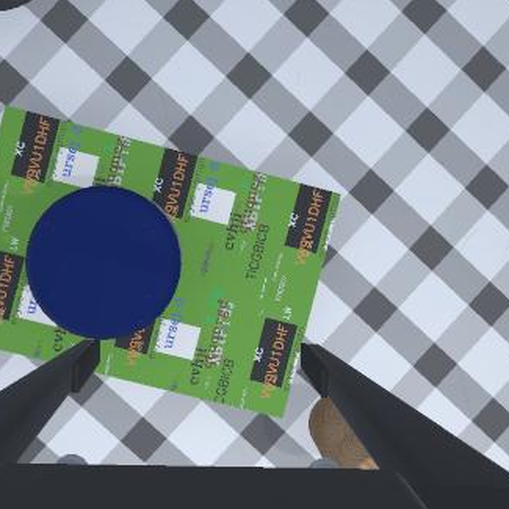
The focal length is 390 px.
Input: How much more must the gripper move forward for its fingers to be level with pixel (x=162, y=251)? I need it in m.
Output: Roughly 0.075 m ahead of the tips.
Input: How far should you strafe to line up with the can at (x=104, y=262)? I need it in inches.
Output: 2.1 in left or so.
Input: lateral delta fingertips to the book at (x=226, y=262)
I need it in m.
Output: From here, 0.016 m right.
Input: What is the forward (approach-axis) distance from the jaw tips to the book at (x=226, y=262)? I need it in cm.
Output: 11.1 cm more.
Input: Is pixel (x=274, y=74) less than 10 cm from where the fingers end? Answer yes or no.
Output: no
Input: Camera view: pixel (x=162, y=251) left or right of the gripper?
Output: Left.
